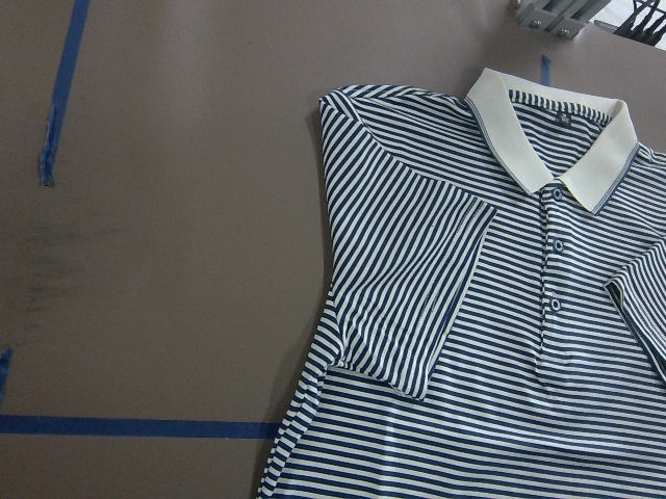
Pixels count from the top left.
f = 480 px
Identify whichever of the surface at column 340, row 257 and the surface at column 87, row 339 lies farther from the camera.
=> the surface at column 340, row 257
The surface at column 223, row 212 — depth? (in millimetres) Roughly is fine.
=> 339 millimeters
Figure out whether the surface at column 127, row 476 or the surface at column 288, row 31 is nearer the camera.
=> the surface at column 127, row 476
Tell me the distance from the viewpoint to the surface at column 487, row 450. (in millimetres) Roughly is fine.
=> 347 millimeters
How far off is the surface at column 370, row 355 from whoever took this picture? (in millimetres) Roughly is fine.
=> 337 millimeters
